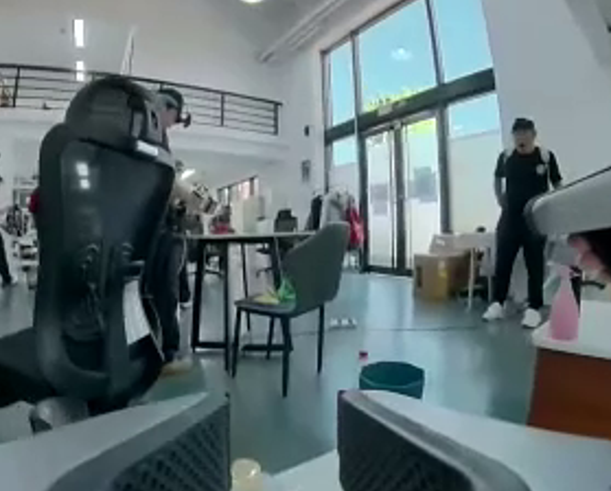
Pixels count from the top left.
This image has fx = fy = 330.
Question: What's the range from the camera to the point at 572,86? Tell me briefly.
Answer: Depth: 2.52 m.

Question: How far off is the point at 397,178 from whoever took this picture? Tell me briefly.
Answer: Approximately 4.63 m.

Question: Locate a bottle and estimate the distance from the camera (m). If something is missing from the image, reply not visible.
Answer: 244,485, 0.24 m

